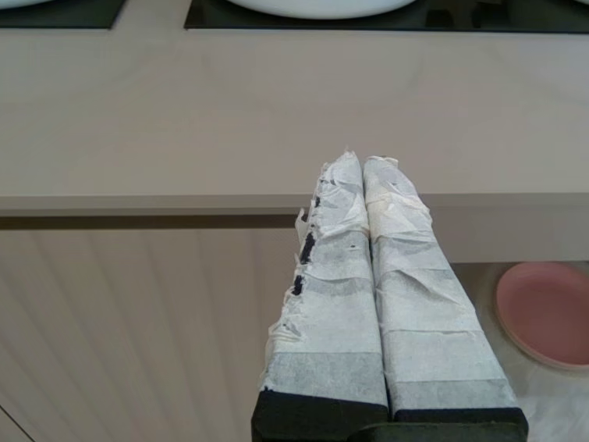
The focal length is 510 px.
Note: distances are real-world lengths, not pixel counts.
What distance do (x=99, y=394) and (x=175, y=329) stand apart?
185 mm

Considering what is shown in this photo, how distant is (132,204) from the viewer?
1.318 ft

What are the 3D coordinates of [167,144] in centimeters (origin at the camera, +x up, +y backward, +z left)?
(6.7, -44.1, 10.9)

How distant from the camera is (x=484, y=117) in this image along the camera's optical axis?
0.468 metres

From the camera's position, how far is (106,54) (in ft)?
1.785

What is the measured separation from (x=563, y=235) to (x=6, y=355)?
57.5 centimetres

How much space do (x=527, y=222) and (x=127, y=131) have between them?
35.8cm

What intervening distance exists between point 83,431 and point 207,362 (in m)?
0.264

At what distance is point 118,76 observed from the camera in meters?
0.515

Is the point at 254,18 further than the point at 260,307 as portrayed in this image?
Yes

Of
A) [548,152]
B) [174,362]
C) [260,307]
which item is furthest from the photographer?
[174,362]

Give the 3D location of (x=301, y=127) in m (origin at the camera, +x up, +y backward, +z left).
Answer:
(0.085, -0.458, -0.007)

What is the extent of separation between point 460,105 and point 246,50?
0.236m

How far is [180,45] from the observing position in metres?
0.558

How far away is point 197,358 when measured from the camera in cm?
56.7

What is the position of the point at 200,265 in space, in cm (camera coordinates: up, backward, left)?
(-3.9, -45.3, 8.1)

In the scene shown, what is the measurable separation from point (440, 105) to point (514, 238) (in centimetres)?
14.4

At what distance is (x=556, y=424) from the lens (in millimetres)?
760

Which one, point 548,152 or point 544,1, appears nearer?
point 548,152

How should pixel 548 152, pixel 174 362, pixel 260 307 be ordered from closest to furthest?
1. pixel 548 152
2. pixel 260 307
3. pixel 174 362

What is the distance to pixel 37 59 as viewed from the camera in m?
0.538

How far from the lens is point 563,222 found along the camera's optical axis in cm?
43.0
